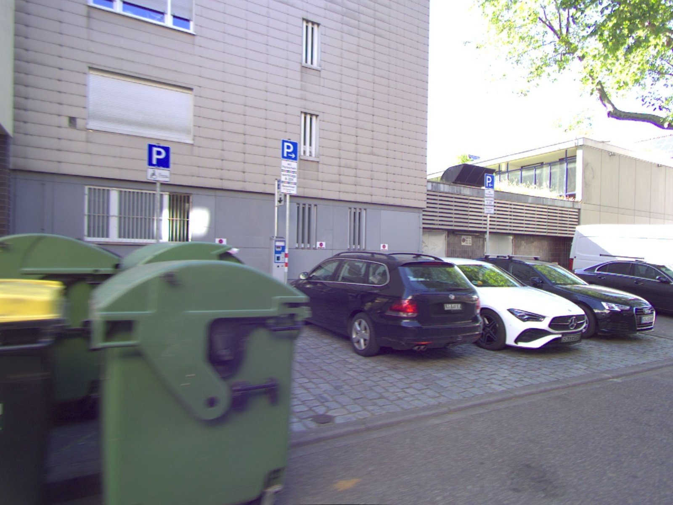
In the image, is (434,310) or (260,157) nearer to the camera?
(434,310)

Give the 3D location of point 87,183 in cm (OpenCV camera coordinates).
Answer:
(-610, -163, 1030)

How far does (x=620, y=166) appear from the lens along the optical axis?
71.9ft

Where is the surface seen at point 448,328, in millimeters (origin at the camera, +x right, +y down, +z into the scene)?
(1530, 991, 5614)

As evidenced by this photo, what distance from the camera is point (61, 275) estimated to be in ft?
10.2

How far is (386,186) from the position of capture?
1442 centimetres

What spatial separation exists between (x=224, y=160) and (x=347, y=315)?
23.1 feet

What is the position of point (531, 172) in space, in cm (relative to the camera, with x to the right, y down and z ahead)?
(1063, -420, 2239)

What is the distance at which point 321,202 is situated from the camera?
13.3 m

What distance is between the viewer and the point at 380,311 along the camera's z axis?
18.4 feet

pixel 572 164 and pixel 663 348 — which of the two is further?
pixel 572 164

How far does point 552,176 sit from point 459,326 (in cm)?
2119

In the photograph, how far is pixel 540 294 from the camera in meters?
6.93

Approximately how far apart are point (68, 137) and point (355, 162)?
312 inches

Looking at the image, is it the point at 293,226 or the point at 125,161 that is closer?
the point at 125,161

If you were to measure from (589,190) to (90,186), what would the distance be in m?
21.4

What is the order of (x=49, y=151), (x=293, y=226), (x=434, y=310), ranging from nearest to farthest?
(x=434, y=310) → (x=49, y=151) → (x=293, y=226)

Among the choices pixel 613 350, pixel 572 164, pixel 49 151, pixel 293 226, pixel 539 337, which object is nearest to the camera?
pixel 539 337

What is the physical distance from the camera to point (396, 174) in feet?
48.0

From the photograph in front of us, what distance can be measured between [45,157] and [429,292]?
9342 millimetres

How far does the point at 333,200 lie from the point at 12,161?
8.23m

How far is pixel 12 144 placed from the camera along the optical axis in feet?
31.0

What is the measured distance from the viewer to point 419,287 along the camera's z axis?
5.73 metres
